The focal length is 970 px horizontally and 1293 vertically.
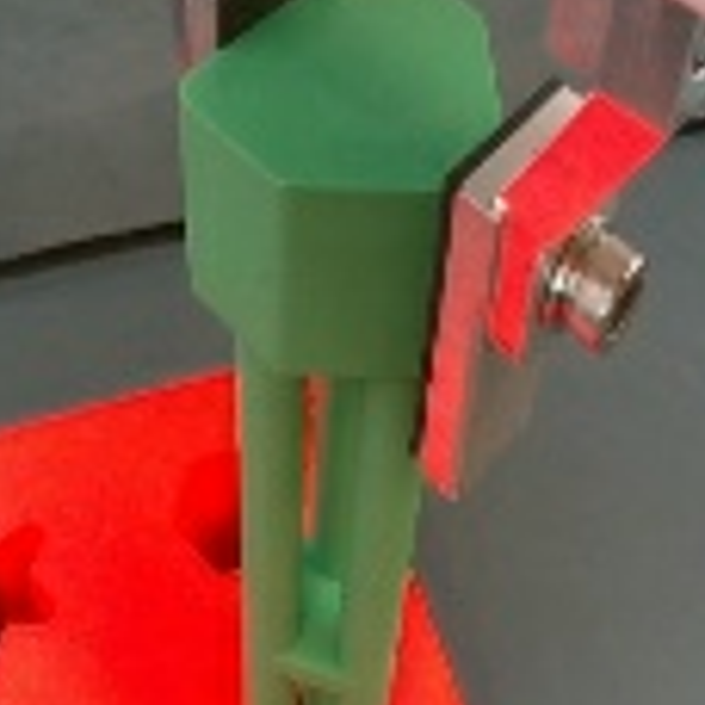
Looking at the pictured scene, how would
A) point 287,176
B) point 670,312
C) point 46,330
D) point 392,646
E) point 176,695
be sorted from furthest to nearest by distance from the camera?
point 670,312, point 46,330, point 176,695, point 392,646, point 287,176

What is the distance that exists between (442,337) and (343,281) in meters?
0.014

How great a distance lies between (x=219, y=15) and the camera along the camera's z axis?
0.129 meters

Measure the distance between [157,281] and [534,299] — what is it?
30.2cm

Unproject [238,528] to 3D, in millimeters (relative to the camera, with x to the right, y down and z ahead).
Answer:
(-37, 43, 310)

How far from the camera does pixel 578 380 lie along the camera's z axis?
1.281 ft

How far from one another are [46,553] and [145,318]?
0.433 feet

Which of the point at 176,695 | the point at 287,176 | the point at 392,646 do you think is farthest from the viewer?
the point at 176,695

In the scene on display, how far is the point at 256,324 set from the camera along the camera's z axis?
13.0 centimetres

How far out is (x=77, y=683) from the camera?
24.3 centimetres

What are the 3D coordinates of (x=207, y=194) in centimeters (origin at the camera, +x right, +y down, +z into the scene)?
(-1.9, -1.5, 12.7)

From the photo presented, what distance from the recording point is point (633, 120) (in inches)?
4.42

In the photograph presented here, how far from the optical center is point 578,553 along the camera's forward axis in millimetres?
345

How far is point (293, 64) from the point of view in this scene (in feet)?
0.422

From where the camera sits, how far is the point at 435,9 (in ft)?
0.453

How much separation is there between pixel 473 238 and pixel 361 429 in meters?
0.046

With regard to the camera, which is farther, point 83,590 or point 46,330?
point 46,330

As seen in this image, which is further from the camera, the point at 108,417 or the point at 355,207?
the point at 108,417

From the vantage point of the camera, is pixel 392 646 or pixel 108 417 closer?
pixel 392 646

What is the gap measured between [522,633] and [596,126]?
0.231m

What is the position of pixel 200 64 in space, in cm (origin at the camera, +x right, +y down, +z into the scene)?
(-2.0, -2.8, 12.9)

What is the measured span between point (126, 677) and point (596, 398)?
21.5cm

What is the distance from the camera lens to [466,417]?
12.5 centimetres
